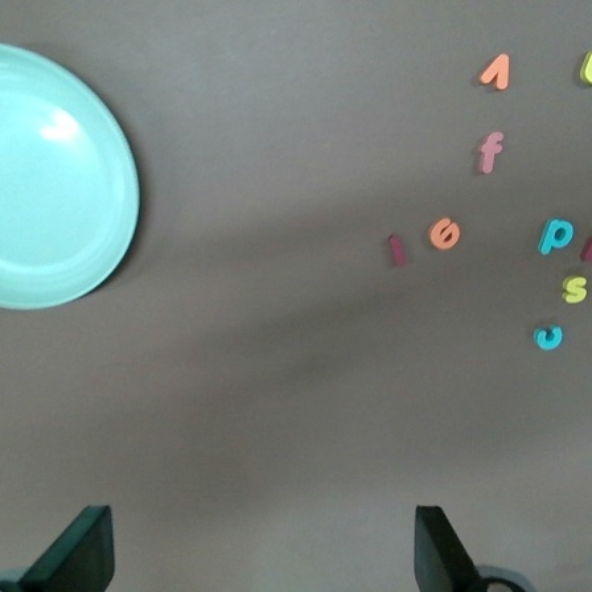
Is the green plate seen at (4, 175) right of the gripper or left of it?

left

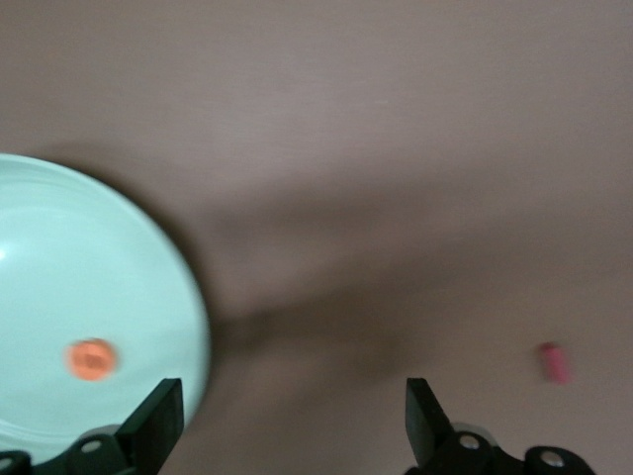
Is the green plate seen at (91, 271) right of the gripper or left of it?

left

